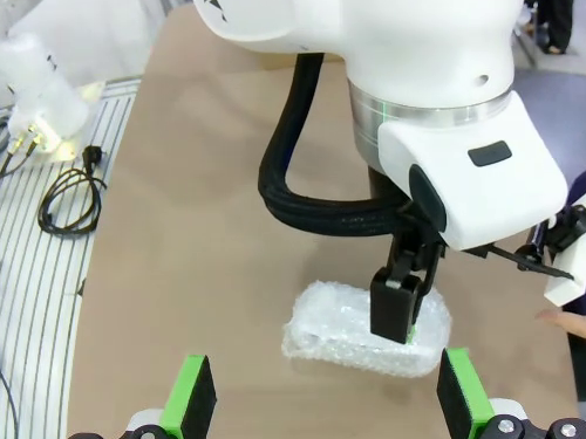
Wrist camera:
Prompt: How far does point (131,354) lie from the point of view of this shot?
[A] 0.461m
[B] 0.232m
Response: A

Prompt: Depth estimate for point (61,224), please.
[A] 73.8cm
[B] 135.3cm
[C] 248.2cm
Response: A

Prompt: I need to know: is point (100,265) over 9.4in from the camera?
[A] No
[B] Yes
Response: B

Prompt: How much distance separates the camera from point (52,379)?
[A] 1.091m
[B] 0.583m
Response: B

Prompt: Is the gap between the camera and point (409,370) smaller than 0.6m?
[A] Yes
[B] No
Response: A

